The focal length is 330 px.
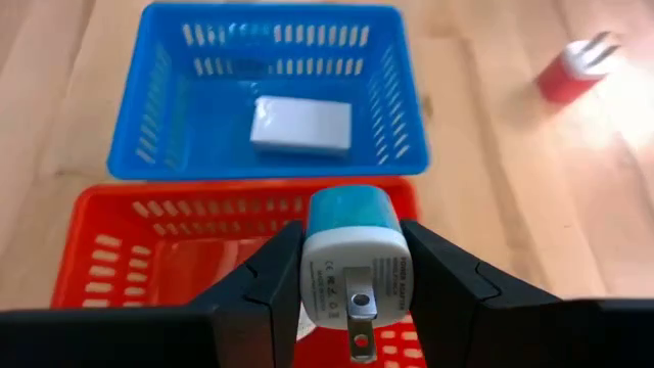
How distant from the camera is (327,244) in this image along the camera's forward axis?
0.274ft

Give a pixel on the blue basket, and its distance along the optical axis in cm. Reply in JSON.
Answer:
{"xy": [164, 92], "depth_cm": 19.7}

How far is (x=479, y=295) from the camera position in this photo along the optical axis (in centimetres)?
6.0

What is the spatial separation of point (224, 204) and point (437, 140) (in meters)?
0.154

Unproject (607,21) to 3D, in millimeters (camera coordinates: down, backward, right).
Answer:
(-141, -294, 252)

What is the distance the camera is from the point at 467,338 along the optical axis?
0.063m

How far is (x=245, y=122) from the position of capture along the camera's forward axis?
23.1 centimetres

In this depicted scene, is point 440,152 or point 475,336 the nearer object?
point 475,336

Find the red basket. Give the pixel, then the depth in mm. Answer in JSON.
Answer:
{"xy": [122, 235], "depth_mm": 164}

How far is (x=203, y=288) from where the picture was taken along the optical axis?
18.7 cm

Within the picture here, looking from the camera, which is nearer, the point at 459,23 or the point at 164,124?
the point at 164,124

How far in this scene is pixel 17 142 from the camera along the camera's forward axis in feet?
0.705

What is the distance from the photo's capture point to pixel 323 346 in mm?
178

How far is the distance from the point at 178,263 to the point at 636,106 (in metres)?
0.353

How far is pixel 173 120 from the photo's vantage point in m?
0.207

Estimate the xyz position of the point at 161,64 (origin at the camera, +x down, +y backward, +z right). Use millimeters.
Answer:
(-69, -197, -97)

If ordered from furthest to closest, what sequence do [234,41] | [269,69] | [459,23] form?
[459,23]
[269,69]
[234,41]

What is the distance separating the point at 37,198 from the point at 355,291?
22.0cm

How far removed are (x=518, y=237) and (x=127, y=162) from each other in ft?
0.757
